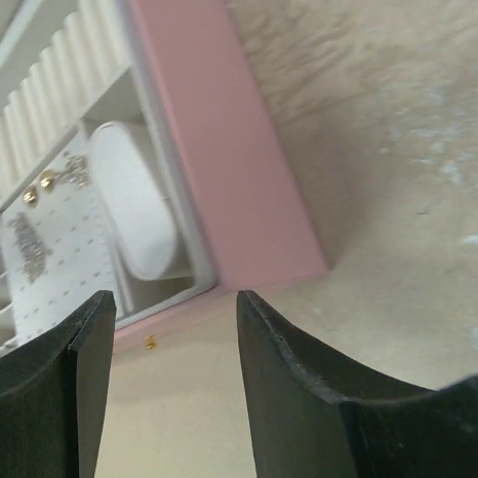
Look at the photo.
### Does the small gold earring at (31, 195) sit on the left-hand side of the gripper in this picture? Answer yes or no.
Yes.

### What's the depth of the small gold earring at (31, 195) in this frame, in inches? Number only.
9.8

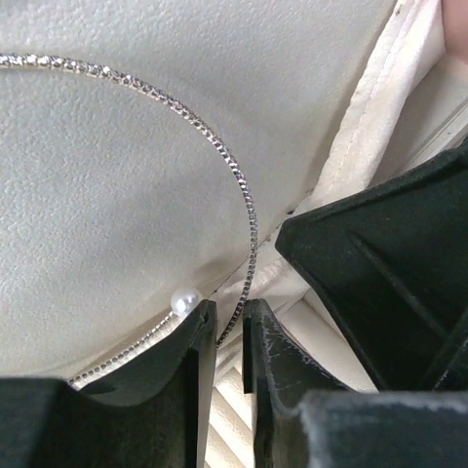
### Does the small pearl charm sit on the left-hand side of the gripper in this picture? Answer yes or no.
Yes.

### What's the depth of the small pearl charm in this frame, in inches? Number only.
5.8

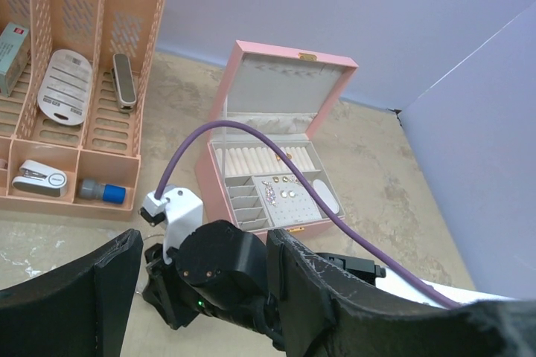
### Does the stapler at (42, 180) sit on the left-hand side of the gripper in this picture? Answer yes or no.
Yes.

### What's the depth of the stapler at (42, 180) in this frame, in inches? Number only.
17.0

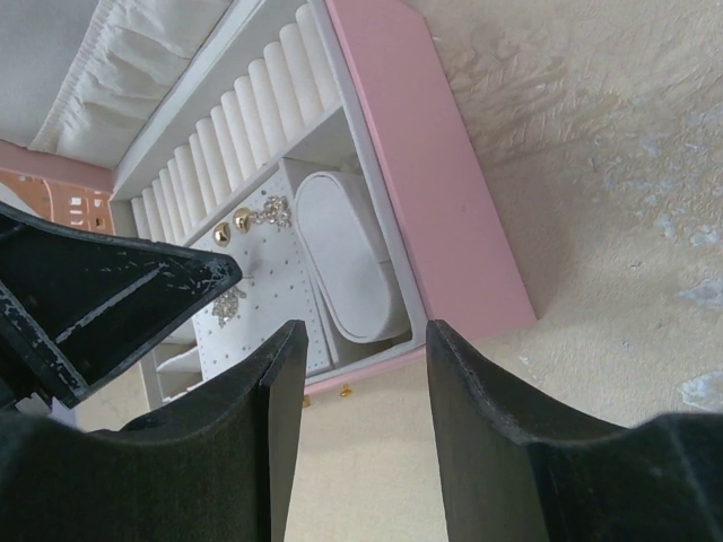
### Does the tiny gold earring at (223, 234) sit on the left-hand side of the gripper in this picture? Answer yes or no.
Yes.

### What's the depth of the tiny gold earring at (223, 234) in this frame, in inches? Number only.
10.1

